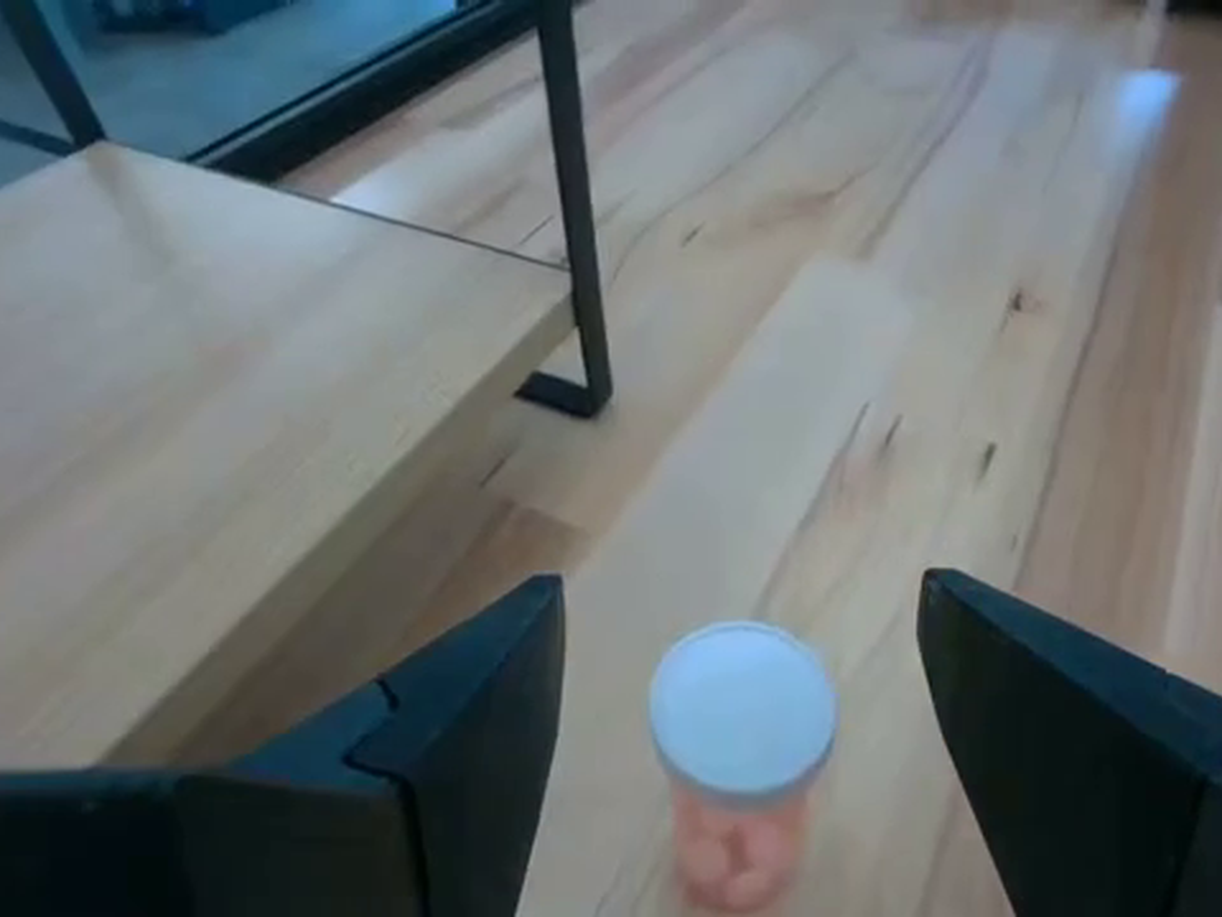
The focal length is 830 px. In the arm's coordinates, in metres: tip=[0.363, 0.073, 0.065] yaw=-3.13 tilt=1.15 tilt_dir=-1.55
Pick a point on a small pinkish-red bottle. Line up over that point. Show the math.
Small pinkish-red bottle: pixel (739, 796)
Where the gripper would land: (736, 666)
Gap right in the picture ≈ 0.000 m
Gap up in the picture ≈ -0.017 m
Picture right, in the arm's axes = (cos(yaw), sin(yaw)) = (cos(-3.13), sin(-3.13)) = (-1.000, -0.012)
Picture up, in the arm's axes = (-sin(yaw), cos(yaw)) = (0.012, -1.000)
Move = gap right × picture right + gap up × picture up = 0.000 × (-1.000, -0.012) + (-0.017) × (0.012, -1.000) = (0.000, 0.017) m
New position = tip + move = (0.363, 0.073) + (0.000, 0.017) = (0.363, 0.090) m
Distance to move = √(0.000² + 0.017²) = 0.017 m
Lined up before the move (within 0.02 m)? 0.017 < 0.02, so yes
